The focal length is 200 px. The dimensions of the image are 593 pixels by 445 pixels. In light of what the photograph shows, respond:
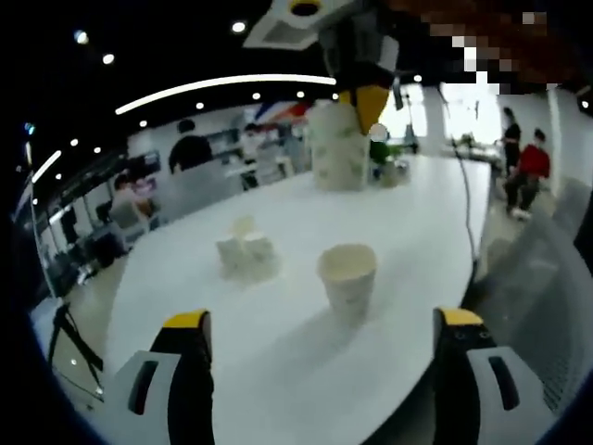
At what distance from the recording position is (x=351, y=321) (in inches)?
9.65

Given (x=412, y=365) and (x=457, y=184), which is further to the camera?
(x=457, y=184)

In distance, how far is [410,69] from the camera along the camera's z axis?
3.25m

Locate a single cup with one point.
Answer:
(347, 278)

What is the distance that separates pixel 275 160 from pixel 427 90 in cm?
451.3

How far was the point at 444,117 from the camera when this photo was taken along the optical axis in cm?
371.8

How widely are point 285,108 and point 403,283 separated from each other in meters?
6.14

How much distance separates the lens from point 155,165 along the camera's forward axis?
6.857 ft

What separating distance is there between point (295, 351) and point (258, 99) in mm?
5946

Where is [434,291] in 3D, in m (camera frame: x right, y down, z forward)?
(0.186, 0.101, 0.262)

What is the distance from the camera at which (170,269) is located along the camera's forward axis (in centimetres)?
44.3

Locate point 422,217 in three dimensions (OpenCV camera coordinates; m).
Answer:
(0.294, -0.030, 0.496)

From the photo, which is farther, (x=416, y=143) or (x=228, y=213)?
(x=416, y=143)

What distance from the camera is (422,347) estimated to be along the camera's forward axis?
0.610 feet

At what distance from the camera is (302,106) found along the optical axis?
17.551 feet

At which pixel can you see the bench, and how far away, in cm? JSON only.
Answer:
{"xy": [278, 371], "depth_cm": 19.2}

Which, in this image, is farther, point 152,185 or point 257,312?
point 152,185

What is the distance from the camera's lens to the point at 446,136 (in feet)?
12.83

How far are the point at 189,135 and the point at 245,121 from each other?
10.786 ft
